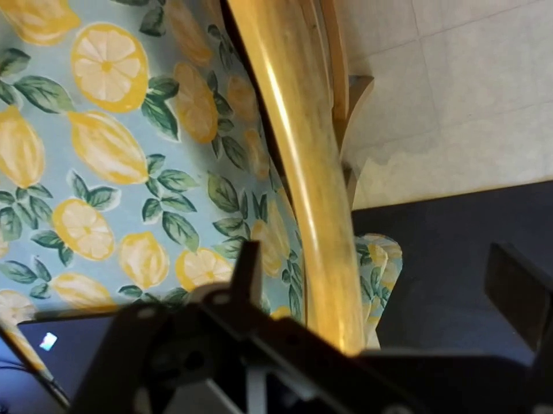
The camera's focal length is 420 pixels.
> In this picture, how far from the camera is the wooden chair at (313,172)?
16 cm
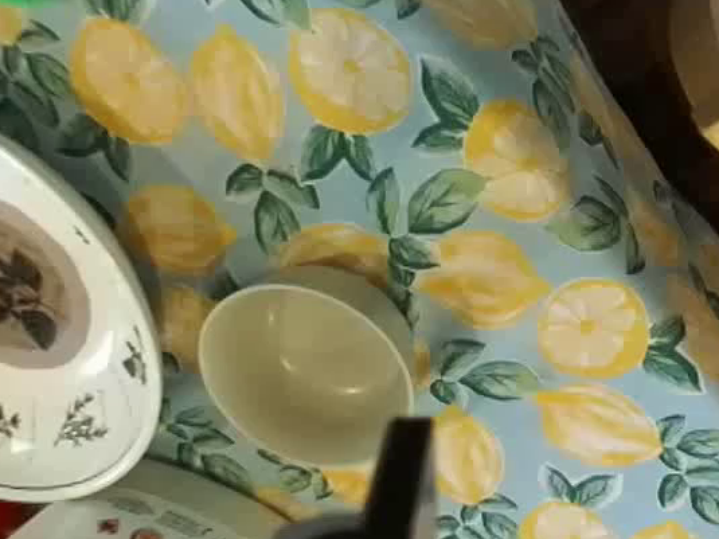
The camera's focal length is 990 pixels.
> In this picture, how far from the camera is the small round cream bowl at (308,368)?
72 cm
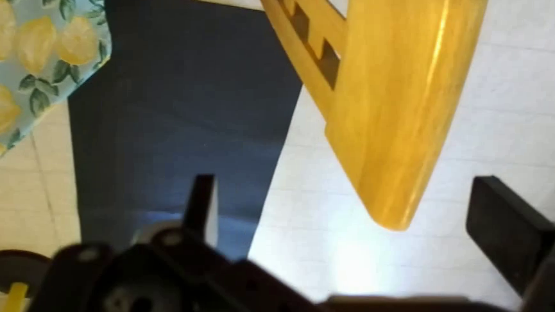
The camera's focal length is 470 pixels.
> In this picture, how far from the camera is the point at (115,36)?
130 cm
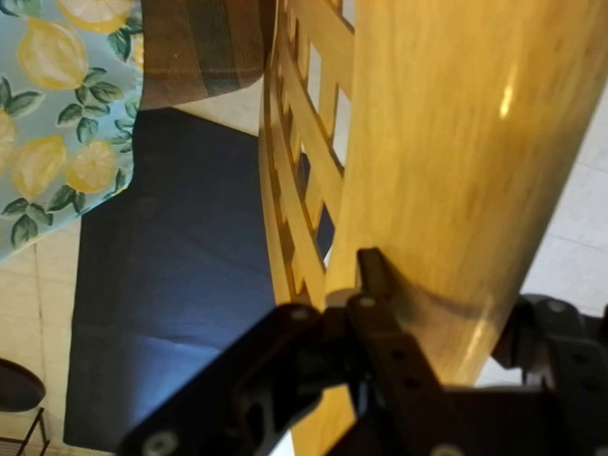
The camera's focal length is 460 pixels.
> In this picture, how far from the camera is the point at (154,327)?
165 cm
